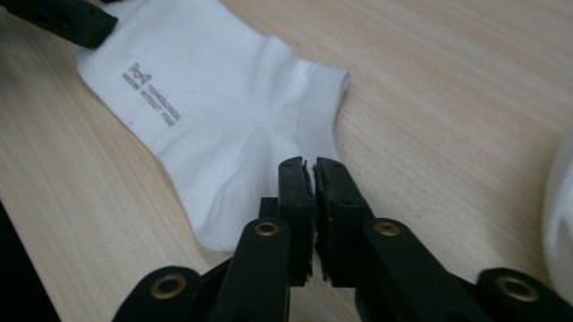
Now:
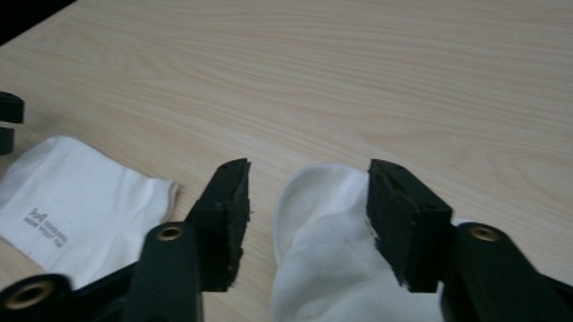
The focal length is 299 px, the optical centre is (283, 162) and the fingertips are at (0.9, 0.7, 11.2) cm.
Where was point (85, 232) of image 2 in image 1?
[207, 113]
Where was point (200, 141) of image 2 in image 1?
[375, 25]
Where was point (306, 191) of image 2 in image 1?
out of view
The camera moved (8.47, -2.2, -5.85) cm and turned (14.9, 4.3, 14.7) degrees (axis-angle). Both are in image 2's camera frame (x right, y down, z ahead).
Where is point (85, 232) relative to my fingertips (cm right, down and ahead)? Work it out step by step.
Match in image 1: (207, 113)
Lens distortion: small
Corrected for the turn = (207, 113) rotated by (-14.9, -4.3, -14.7) degrees = (183, 215)
Disparity in x = 183 − 85 = 98 px
Pixels from centre = 183 − 283 = -100 px
Depth = (focal length × move right − pixels from centre × move ahead) ÷ disparity = (299 × 8.47 − (-100) × (-5.85)) ÷ 98 = (2532.53 − 585) ÷ 98 = 1947.53 ÷ 98 = 19.9 cm
Right of the camera = (x − centre x) × depth ÷ focal length = (85 − 283) × 19.9 ÷ 299 = -13.2 cm
Down from the camera = (y − centre y) × depth ÷ focal length = (232 − 162) × 19.9 ÷ 299 = 4.7 cm
From the fingertips = (right, down, depth) − fingertips = (-13.2, 4.7, 19.9) − (0.9, 0.7, 11.2) = (-14.1, 4.0, 8.7) cm
Between the fingers? no
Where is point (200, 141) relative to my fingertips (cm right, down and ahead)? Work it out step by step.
Match in image 1: (375, 25)
Lens distortion: small
Corrected for the turn = (375, 25) rotated by (-14.9, -4.3, -14.7) degrees = (320, 98)
Disparity in x = 320 − 200 = 120 px
Pixels from centre = 320 − 283 = 37 px
Depth = (focal length × move right − pixels from centre × move ahead) ÷ disparity = (299 × 8.47 − 37 × (-5.85)) ÷ 120 = (2532.53 − (-216.45)) ÷ 120 = 2748.98 ÷ 120 = 22.9 cm
Right of the camera = (x − centre x) × depth ÷ focal length = (200 − 283) × 22.9 ÷ 299 = -6.4 cm
Down from the camera = (y − centre y) × depth ÷ focal length = (141 − 162) × 22.9 ÷ 299 = -1.6 cm
From the fingertips = (right, down, depth) − fingertips = (-6.4, -1.6, 22.9) − (0.9, 0.7, 11.2) = (-7.3, -2.3, 11.7) cm
Between the fingers? no
